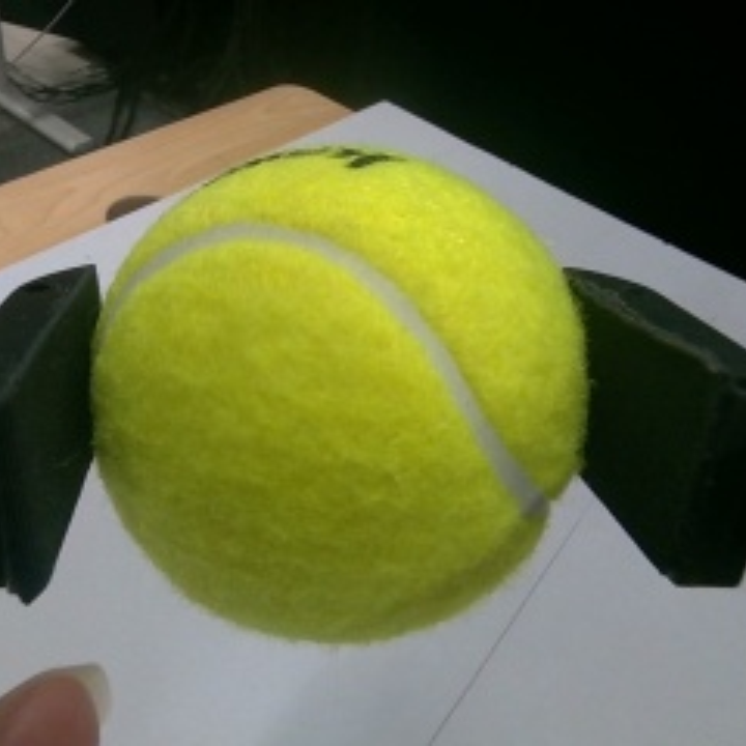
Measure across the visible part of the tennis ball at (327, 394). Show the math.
Physical size ~ 6.7 cm
Endpoints: (94, 394), (585, 394)
Apparent size = 585 - 94 = 491 px
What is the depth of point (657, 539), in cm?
8.7
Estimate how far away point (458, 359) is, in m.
0.079
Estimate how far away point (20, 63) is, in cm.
199.4
